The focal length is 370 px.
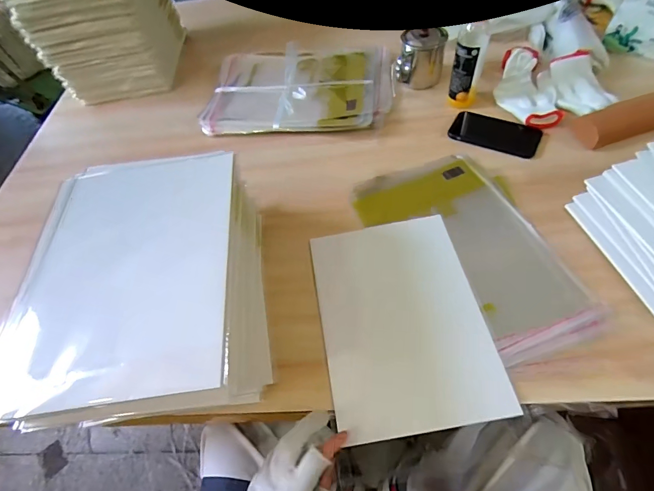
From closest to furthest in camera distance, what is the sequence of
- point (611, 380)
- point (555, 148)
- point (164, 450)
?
point (611, 380)
point (555, 148)
point (164, 450)

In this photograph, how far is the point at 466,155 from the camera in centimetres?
63.8

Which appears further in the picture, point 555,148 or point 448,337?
point 555,148

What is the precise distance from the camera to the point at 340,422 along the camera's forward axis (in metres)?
0.426

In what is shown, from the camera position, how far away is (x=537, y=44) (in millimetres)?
749

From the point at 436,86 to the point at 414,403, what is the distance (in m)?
0.624

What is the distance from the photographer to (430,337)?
47.4 centimetres

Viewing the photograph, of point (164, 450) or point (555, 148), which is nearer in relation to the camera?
point (555, 148)

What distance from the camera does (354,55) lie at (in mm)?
804

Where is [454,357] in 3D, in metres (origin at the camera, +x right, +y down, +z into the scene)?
(0.158, 0.139, 0.456)

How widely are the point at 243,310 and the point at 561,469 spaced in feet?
1.473

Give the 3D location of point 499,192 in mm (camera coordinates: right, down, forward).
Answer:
(274, -84, 585)

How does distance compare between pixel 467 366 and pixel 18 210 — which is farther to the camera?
pixel 18 210

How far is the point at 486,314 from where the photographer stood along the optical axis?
482mm

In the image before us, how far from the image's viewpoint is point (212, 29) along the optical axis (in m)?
1.028

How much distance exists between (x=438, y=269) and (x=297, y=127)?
0.386m

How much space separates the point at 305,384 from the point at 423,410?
0.144 m

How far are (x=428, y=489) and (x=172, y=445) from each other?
0.852 meters

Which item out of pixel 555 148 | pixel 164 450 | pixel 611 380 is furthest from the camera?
pixel 164 450

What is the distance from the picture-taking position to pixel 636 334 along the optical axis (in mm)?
453

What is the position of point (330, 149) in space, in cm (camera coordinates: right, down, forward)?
(0.6, -17.5, 67.1)

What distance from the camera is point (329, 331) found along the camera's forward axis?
498 mm
